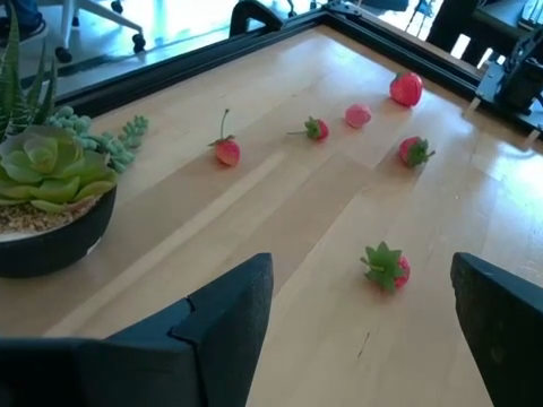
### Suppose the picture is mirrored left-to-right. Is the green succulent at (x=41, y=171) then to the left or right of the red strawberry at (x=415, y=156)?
Right

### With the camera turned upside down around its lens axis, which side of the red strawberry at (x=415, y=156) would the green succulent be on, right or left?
Right

